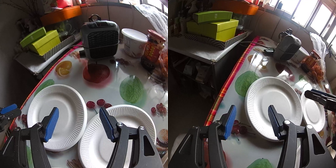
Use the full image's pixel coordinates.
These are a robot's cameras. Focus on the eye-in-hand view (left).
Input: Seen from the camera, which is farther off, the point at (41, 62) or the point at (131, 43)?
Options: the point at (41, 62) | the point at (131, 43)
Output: the point at (41, 62)
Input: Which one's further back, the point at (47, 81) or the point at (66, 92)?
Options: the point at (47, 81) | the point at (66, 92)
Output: the point at (47, 81)
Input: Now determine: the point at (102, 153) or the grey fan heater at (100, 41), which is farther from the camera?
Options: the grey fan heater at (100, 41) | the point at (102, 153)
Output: the grey fan heater at (100, 41)
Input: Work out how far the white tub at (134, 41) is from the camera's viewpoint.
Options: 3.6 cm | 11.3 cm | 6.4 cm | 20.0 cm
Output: 20.0 cm
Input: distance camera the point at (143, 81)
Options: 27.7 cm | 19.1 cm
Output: 19.1 cm
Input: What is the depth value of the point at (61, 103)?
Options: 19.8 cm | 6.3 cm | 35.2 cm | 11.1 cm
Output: 19.8 cm
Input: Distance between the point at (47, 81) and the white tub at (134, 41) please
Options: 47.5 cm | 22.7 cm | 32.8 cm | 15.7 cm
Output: 32.8 cm
